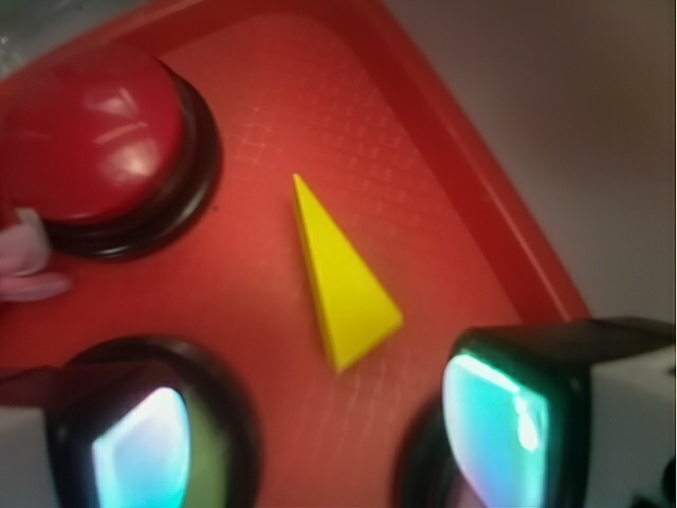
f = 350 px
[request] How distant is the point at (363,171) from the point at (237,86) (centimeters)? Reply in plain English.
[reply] The distance separating the point at (237,86) and the point at (363,171) is roughly 6.9 centimetres.
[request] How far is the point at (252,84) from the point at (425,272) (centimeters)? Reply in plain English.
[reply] The Euclidean distance from the point at (252,84) to the point at (425,272) measures 11.4 centimetres.
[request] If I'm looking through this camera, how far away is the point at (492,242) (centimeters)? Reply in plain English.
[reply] The distance from the camera to the point at (492,242) comes out to 14.6 centimetres.
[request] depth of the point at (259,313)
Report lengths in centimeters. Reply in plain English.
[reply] In this image, the depth of the point at (259,313) is roughly 13.7 centimetres.
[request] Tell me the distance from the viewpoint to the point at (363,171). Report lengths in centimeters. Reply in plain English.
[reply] The estimated depth of the point at (363,171) from the camera is 15.4 centimetres.
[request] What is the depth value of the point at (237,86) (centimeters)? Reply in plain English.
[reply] The scene depth at the point at (237,86) is 15.5 centimetres.
